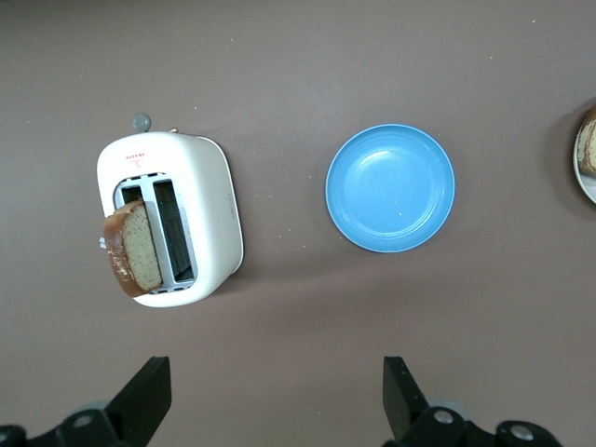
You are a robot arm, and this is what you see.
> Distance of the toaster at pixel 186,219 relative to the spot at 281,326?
Approx. 28.3 cm
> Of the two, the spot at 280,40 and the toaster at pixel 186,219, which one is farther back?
The spot at 280,40
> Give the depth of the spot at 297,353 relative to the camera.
Approx. 63.8 cm
